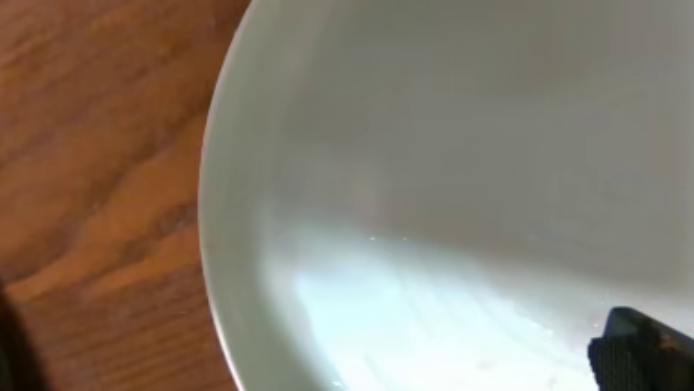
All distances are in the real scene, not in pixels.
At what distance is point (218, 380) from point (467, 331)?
0.07m

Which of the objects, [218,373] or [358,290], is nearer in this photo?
[358,290]

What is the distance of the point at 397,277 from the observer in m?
0.15

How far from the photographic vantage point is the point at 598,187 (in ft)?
0.49

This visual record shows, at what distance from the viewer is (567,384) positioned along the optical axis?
0.15 meters

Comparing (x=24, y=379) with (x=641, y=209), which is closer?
(x=641, y=209)

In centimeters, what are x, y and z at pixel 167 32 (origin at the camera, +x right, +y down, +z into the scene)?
(-5.6, -5.1, 18.0)

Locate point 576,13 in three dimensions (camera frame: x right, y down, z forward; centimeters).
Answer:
(5.5, -4.4, 14.7)

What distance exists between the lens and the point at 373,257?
0.506 ft

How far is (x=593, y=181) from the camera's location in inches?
5.90

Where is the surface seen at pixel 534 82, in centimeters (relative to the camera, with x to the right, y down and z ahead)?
(4.5, -2.8, 15.0)

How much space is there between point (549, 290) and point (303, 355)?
0.201 ft

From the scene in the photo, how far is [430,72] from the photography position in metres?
0.15

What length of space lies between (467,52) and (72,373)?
5.97 inches

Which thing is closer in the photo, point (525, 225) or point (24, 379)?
point (525, 225)

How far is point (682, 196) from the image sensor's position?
0.15 metres

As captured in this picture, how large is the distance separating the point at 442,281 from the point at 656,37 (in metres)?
0.08

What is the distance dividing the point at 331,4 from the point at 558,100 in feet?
0.20

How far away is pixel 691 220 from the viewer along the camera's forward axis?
5.77 inches

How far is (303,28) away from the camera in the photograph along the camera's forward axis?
0.465 feet

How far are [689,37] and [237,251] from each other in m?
0.12
